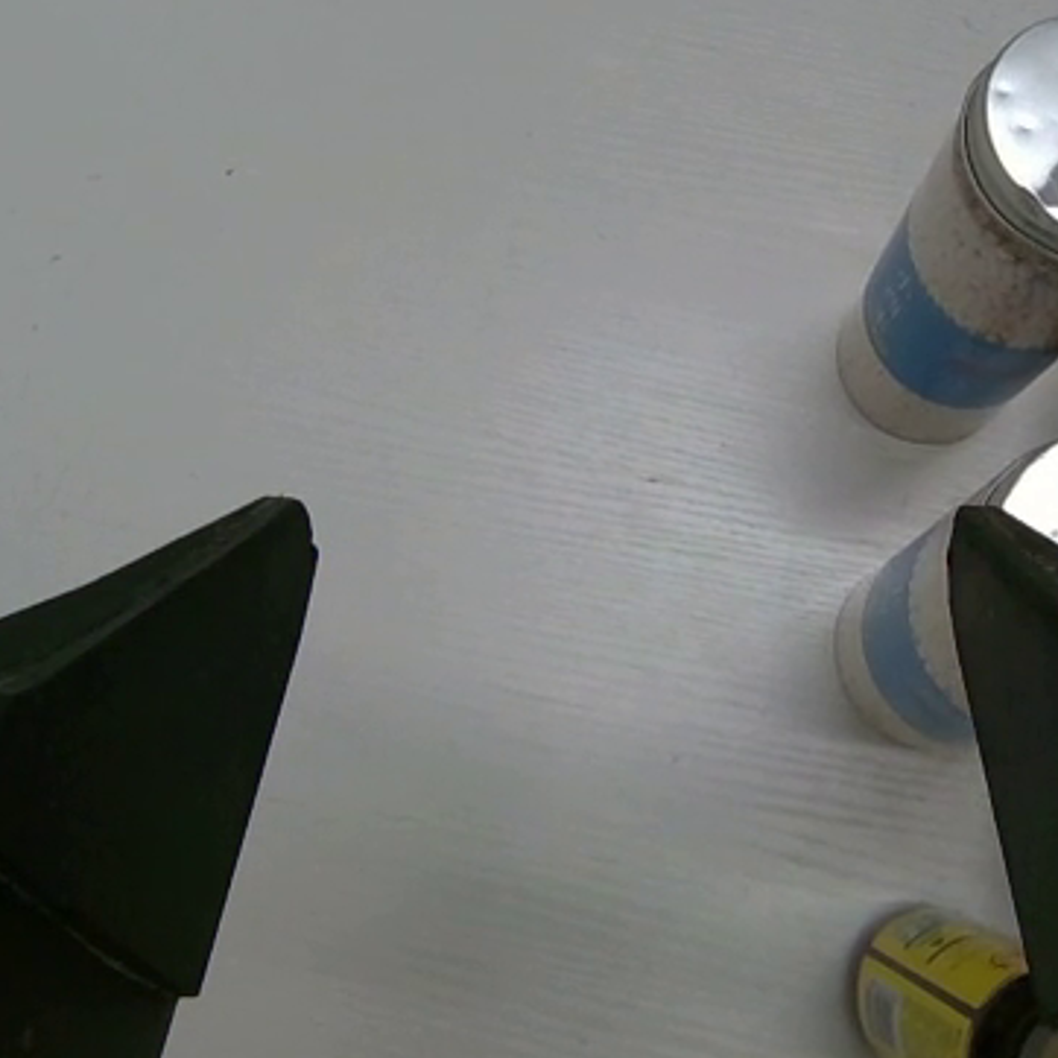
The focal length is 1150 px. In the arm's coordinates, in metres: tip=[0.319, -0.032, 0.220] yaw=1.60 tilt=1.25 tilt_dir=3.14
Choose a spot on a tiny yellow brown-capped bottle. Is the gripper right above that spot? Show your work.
Tiny yellow brown-capped bottle: pixel (951, 1015)
Spot straight below the gripper: (583, 704)
Gap right in the image ~ 0.080 m
Gap up in the image ~ -0.074 m
Image right, in the arm's axes = (cos(yaw), sin(yaw)) = (cos(1.60), sin(1.60)) = (-0.029, 1.000)
Image up, in the arm's axes = (-sin(yaw), cos(yaw)) = (-1.000, -0.029)
Move = gap right * image right + gap up * image up = 0.080 * (-0.029, 1.000) + (-0.074) * (-1.000, -0.029) = (0.072, 0.082) m
Target = tip + move = (0.319, -0.032) + (0.072, 0.082) = (0.391, 0.050) m
Length of the move = sqrt(0.072**2 + 0.082**2) = 0.109 m
Lined up (within 0.02 m)? 0.109 >= 0.02, so no
